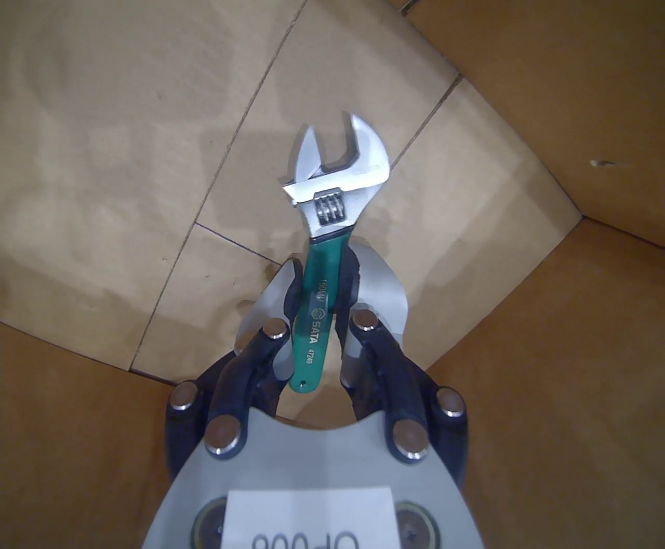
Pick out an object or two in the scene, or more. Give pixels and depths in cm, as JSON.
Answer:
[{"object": "adjustable wrench", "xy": [331, 207], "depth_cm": 10.8}, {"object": "box floor", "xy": [130, 130], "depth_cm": 9.0}]

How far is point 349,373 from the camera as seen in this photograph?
0.09 metres

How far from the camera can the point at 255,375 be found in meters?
0.07

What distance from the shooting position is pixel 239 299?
132mm

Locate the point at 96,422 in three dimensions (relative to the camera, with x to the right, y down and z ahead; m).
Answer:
(-0.117, 0.082, 0.119)

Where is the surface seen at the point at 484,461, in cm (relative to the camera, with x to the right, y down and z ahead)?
(8.3, 10.2, 11.9)

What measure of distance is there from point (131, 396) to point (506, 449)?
205 mm

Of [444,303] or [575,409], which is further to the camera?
[444,303]

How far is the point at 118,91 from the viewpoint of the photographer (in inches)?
3.29

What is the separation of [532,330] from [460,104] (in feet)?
0.40

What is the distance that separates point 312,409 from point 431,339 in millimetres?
101

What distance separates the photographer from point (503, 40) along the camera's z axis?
0.212 ft

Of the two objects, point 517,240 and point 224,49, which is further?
point 517,240

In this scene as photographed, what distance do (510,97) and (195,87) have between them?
0.12m

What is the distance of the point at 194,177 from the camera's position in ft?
0.33

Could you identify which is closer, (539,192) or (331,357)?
(539,192)

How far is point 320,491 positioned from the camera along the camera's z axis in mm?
50

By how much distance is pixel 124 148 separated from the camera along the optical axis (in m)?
0.09
